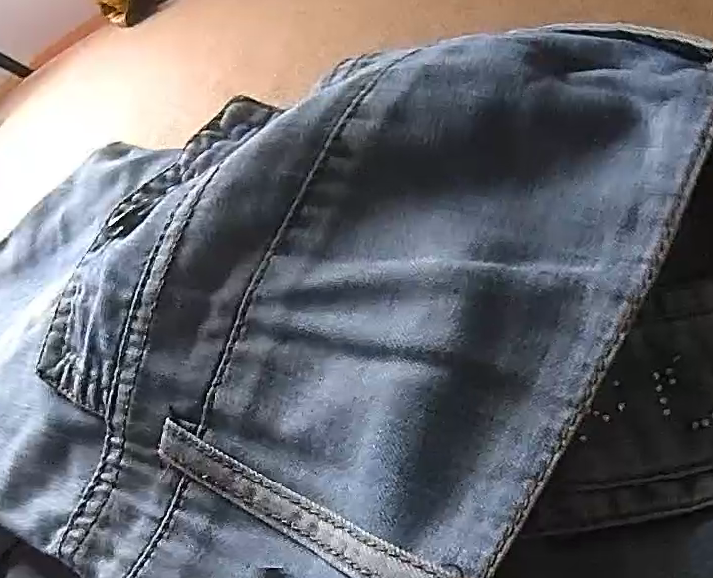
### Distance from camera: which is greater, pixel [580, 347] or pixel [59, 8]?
pixel [59, 8]

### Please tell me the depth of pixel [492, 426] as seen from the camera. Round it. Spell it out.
eleven centimetres

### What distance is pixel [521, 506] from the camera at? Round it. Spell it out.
ten centimetres

